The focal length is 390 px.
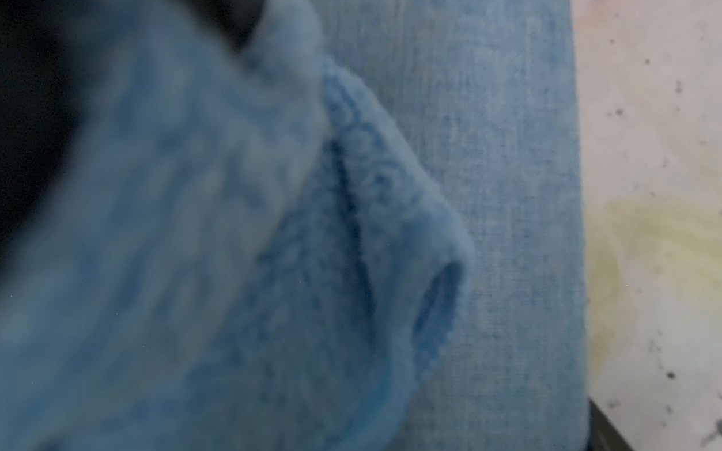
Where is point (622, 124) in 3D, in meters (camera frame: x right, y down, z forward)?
(0.067, -0.024, 0.089)

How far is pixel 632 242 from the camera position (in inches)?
3.49

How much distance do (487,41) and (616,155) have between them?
0.050 metres

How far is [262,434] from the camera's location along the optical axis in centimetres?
6.6

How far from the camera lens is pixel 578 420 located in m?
0.071

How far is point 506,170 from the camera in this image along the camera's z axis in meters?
0.067

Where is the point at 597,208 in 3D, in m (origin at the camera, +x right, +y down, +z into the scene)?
(0.061, -0.004, 0.091)

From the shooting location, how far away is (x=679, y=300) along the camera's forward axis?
85 mm

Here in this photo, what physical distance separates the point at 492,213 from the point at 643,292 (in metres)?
0.054

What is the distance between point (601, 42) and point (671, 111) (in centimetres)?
2.4

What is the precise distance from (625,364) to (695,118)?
0.198ft

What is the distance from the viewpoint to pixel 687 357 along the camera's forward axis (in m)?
0.085

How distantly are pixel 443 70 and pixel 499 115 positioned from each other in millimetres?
13

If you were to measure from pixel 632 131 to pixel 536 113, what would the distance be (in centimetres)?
4.1

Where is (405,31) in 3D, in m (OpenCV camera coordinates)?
(0.009, -0.034, 0.069)

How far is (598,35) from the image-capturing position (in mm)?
90

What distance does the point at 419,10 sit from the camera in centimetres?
6.9

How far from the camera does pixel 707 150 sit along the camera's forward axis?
8.2 cm
